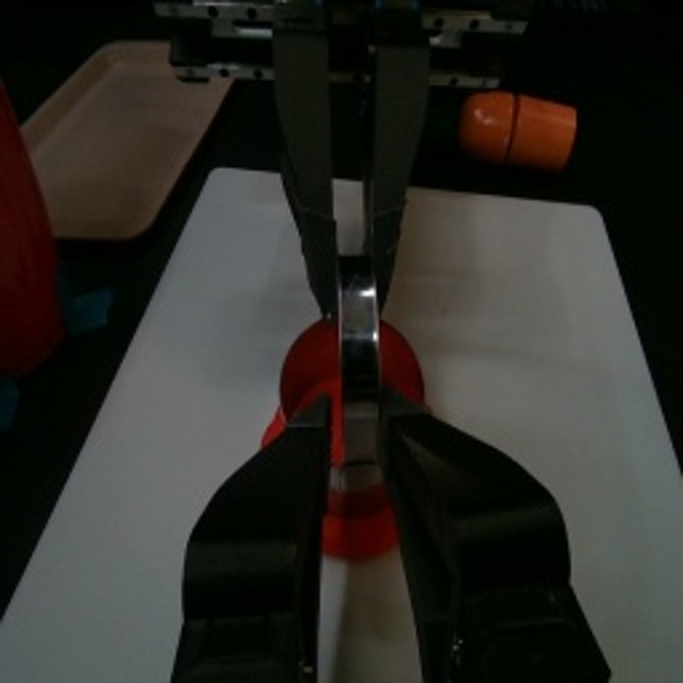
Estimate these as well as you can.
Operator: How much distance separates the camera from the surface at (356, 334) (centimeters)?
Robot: 11.4
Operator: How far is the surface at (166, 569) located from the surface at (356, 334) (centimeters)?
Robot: 10.9
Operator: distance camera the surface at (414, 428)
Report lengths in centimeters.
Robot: 10.9
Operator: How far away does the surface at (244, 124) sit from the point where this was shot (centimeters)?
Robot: 32.6
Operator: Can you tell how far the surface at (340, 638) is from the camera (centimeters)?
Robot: 14.8
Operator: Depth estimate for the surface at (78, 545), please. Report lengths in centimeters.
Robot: 16.5
